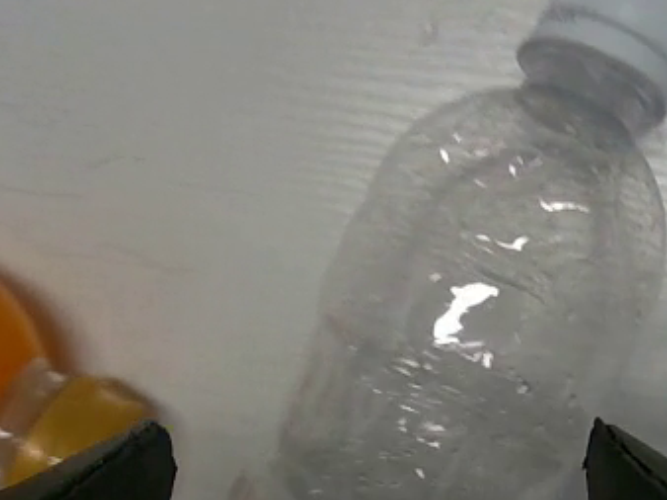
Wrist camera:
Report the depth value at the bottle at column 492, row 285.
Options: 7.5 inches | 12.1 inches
7.5 inches
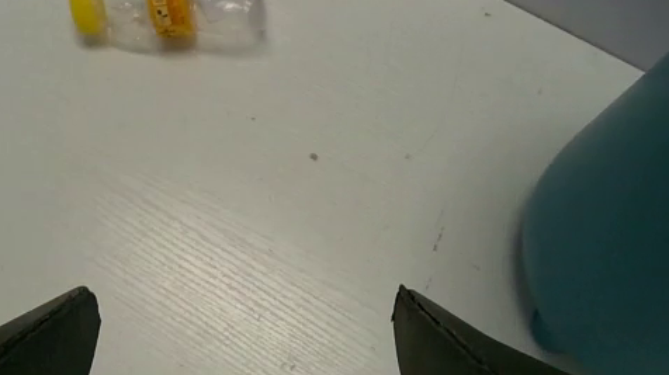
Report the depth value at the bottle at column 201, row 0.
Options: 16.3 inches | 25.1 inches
16.3 inches
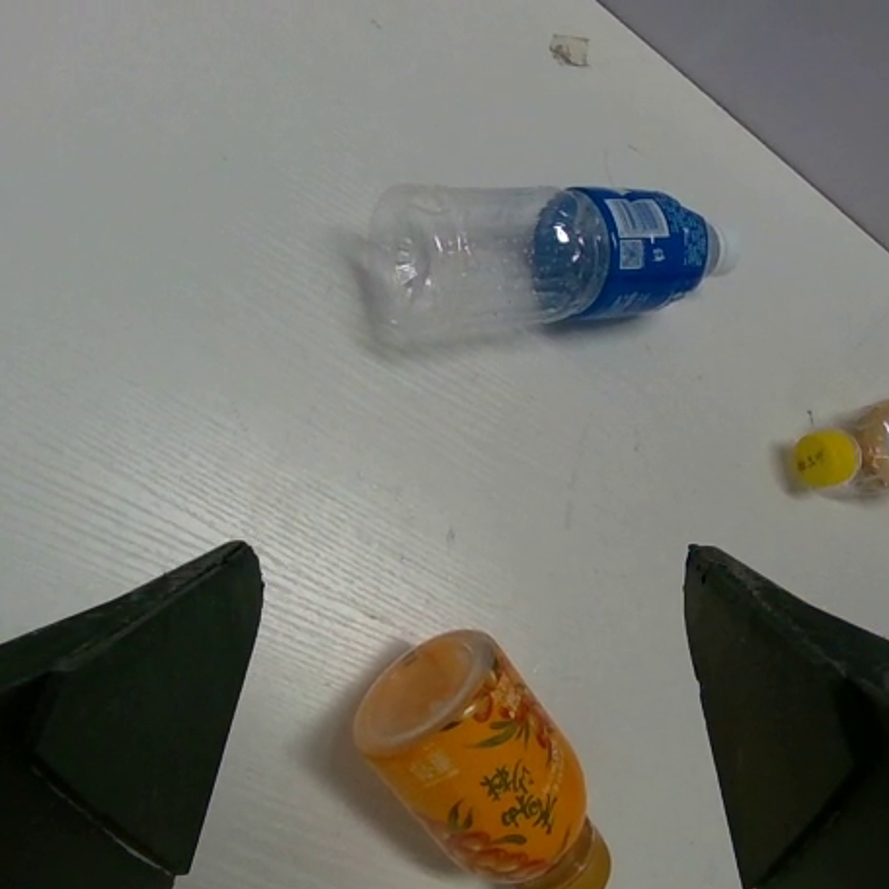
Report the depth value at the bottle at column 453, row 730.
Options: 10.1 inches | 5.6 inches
10.1 inches
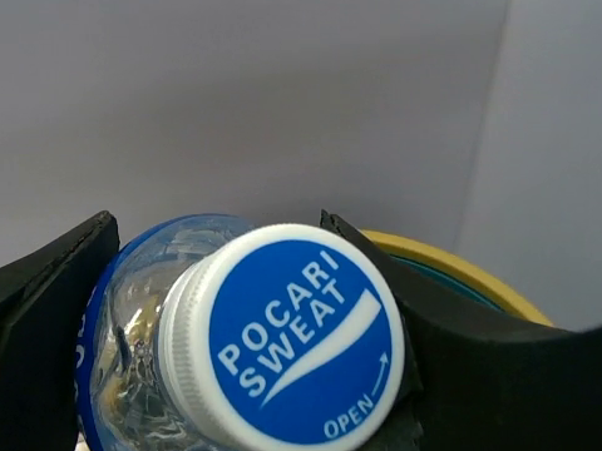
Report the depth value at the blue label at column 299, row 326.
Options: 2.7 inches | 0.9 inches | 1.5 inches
2.7 inches
